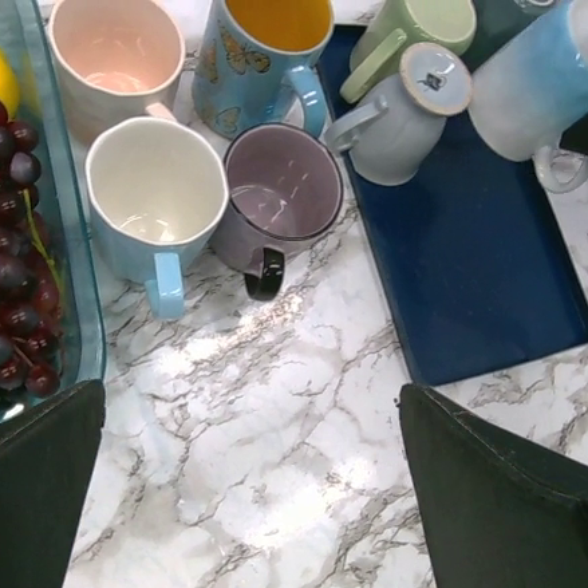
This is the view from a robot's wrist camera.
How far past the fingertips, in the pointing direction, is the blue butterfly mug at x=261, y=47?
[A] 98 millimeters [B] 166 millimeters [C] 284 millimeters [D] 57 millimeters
[C]
